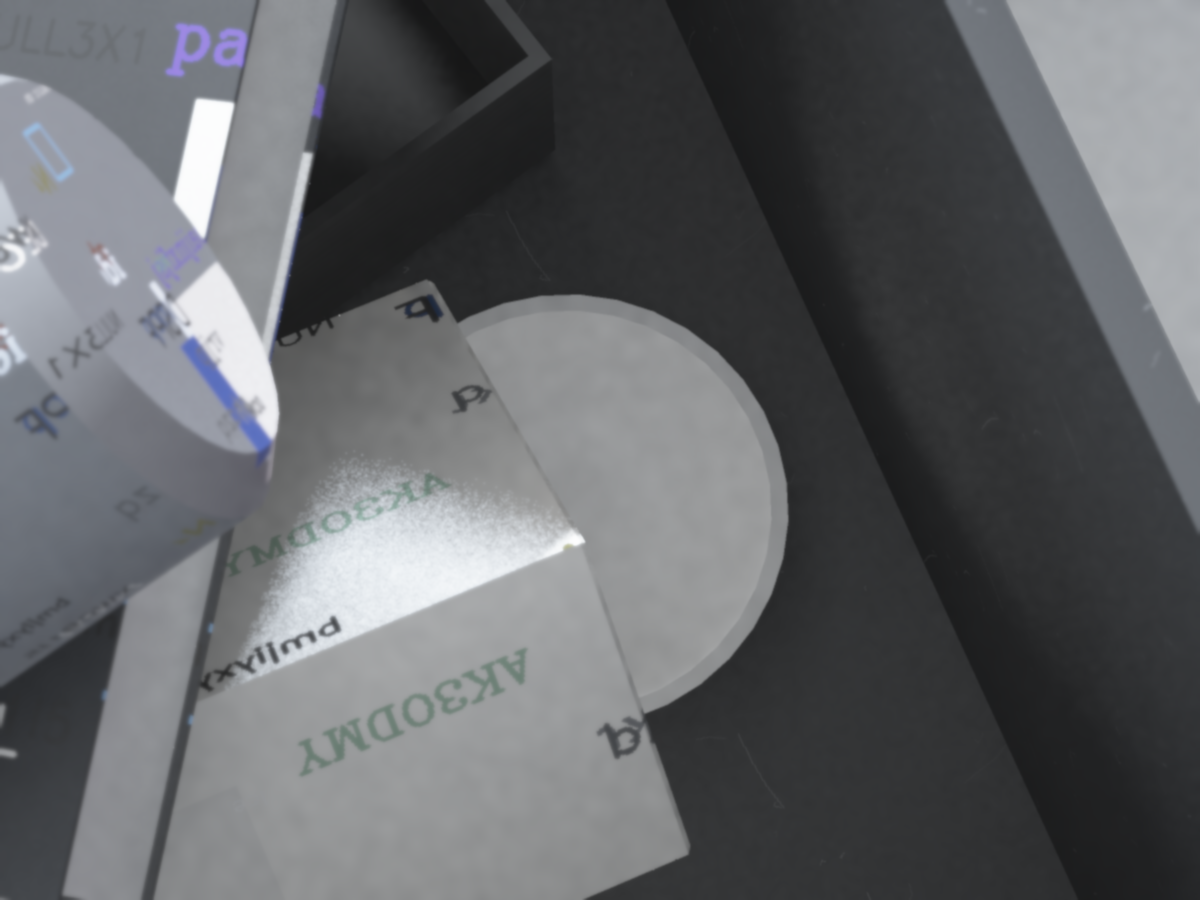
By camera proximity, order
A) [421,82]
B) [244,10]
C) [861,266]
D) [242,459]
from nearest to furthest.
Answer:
[242,459]
[244,10]
[861,266]
[421,82]

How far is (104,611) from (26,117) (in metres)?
0.064

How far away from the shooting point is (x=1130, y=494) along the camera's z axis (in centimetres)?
51.0

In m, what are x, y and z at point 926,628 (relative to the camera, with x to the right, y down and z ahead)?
(0.061, 0.033, 0.699)

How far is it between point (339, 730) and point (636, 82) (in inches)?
7.74

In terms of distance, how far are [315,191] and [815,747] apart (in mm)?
141

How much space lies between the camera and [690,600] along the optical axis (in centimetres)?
69.2

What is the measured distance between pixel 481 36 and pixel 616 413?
0.075 metres

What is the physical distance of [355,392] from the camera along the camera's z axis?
0.619 meters

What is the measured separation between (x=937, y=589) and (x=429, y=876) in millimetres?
149

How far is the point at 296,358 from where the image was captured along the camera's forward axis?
24.94 inches

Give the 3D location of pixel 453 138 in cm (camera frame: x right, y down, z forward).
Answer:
(-2.6, -5.5, 66.4)

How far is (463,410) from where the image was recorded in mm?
605

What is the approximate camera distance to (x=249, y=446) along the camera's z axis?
47.4cm

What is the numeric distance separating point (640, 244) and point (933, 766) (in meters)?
0.114

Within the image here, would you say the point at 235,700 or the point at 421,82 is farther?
the point at 421,82

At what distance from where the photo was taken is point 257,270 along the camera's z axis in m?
0.542

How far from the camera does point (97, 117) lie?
0.533 meters

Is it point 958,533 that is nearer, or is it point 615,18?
point 958,533

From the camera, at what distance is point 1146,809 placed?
1.935 ft

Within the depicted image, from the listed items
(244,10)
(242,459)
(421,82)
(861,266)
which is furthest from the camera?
(421,82)

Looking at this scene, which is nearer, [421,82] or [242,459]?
[242,459]

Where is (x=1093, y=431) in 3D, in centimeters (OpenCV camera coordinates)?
(6.8, -0.3, 51.6)
